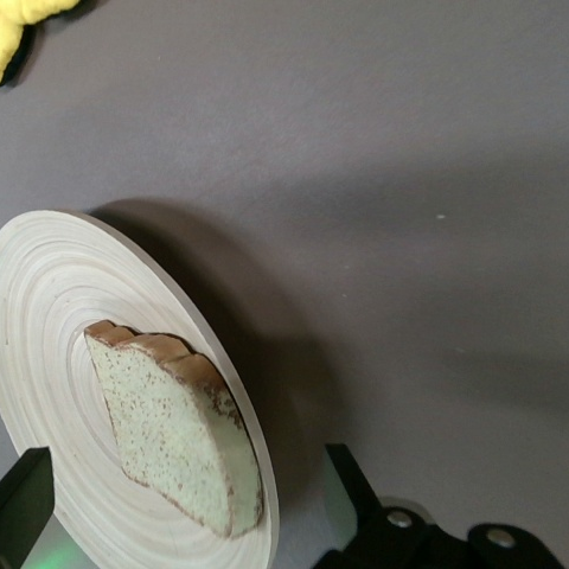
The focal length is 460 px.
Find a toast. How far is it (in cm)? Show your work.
Pixel: (174, 433)
Edge pixels: (146, 333), (212, 533)
Apparent span = √((212 − 146)² + (533 − 333)²) = 211 px
Actual span ≈ 11.8 cm
Distance = focal length × actual span ÷ apparent span = 460 × 11.8 ÷ 211 = 25.7 cm
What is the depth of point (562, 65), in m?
0.147
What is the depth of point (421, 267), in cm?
19.2
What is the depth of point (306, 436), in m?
0.259
